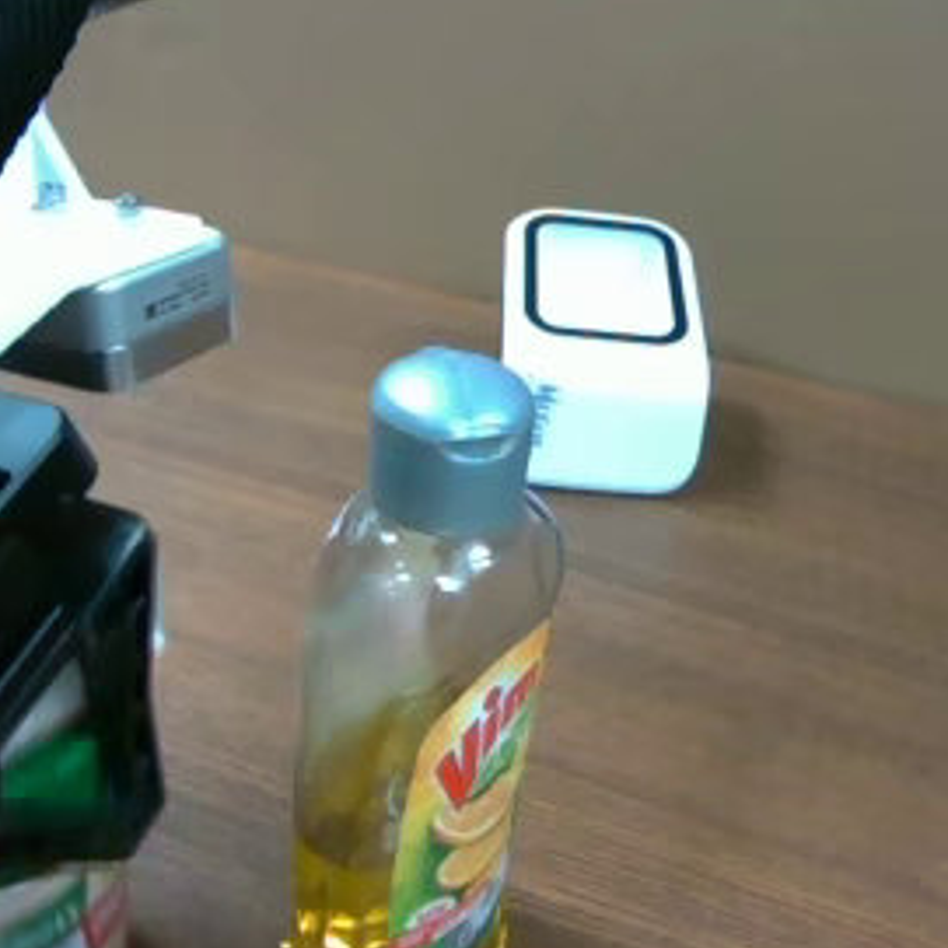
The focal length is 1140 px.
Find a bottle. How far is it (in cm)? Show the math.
Location: (442, 550)
Opposite edges: (306, 660), (537, 696)
Apparent size = √((537 - 306)² + (696 - 660)²) = 234 px
True size ≈ 4.6 cm
Distance = focal length × true size / apparent size = 1140 × 4.6 / 234 = 22.4 cm
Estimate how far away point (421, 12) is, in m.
0.610
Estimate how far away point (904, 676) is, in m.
0.407
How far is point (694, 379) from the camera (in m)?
0.482
